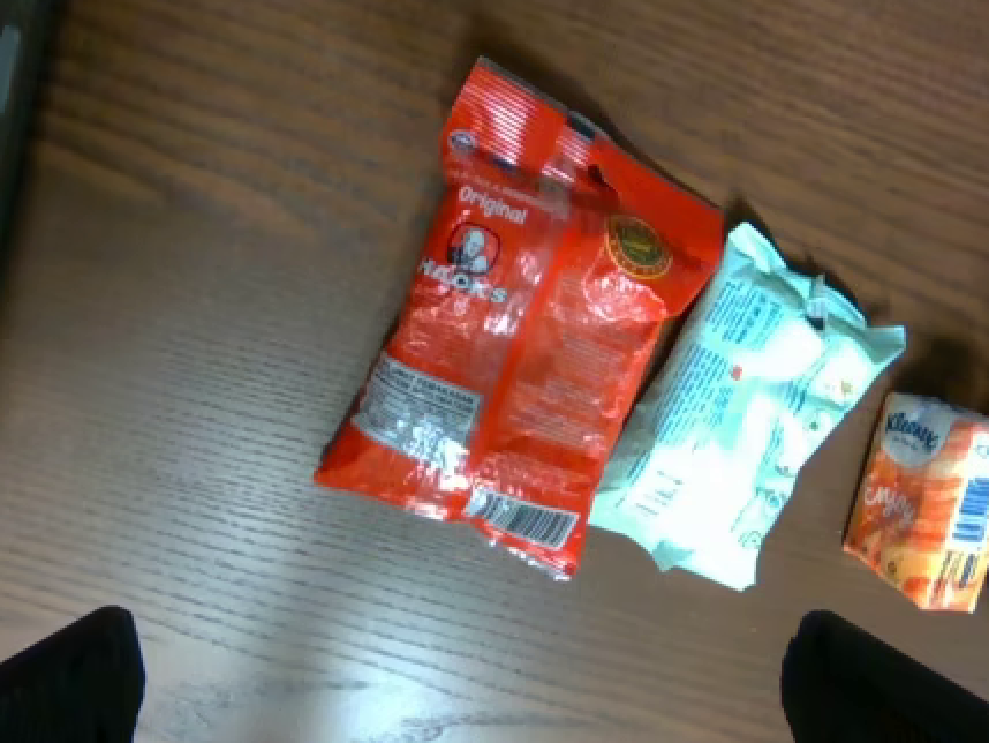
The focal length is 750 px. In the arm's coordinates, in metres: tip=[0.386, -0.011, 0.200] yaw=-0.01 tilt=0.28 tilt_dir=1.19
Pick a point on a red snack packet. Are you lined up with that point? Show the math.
Red snack packet: at (519, 317)
Spot straight below the gripper: (402, 384)
Error right in the picture ≈ 0.041 m
Error up in the picture ≈ 0.024 m
Picture right, in the arm's axes = (cos(yaw), sin(yaw)) = (cos(-0.01), sin(-0.01)) = (1.000, -0.010)
Picture up, in the arm's axes = (-sin(yaw), cos(yaw)) = (0.010, 1.000)
Move = error right * picture right + error up * picture up = 0.041 * (1.000, -0.010) + 0.024 * (0.010, 1.000) = (0.041, 0.024) m
New position = tip + move = (0.386, -0.011) + (0.041, 0.024) = (0.427, 0.013) m
Distance to move = sqrt(0.041^2 + 0.024^2) = 0.048 m
Lined up (within 0.02 m)? 0.048 >= 0.02, so no
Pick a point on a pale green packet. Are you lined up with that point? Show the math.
Pale green packet: at (743, 421)
Spot straight below the gripper: (402, 384)
Error right in the picture ≈ 0.129 m
Error up in the picture ≈ -0.017 m
Picture right, in the arm's axes = (cos(yaw), sin(yaw)) = (cos(-0.01), sin(-0.01)) = (1.000, -0.010)
Picture up, in the arm's axes = (-sin(yaw), cos(yaw)) = (0.010, 1.000)
Move = error right * picture right + error up * picture up = 0.129 * (1.000, -0.010) + (-0.017) * (0.010, 1.000) = (0.129, -0.018) m
New position = tip + move = (0.386, -0.011) + (0.129, -0.018) = (0.515, -0.029) m
Distance to move = sqrt(0.129^2 + (-0.018)^2) = 0.130 m
Lined up (within 0.02 m)? 0.130 >= 0.02, so no
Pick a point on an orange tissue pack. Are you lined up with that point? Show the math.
Orange tissue pack: at (934, 506)
Spot straight below the gripper: (402, 384)
Error right in the picture ≈ 0.197 m
Error up in the picture ≈ -0.045 m
Picture right, in the arm's axes = (cos(yaw), sin(yaw)) = (cos(-0.01), sin(-0.01)) = (1.000, -0.010)
Picture up, in the arm's axes = (-sin(yaw), cos(yaw)) = (0.010, 1.000)
Move = error right * picture right + error up * picture up = 0.197 * (1.000, -0.010) + (-0.045) * (0.010, 1.000) = (0.197, -0.047) m
New position = tip + move = (0.386, -0.011) + (0.197, -0.047) = (0.583, -0.058) m
Distance to move = sqrt(0.197^2 + (-0.047)^2) = 0.203 m
Lined up (within 0.02 m)? 0.203 >= 0.02, so no
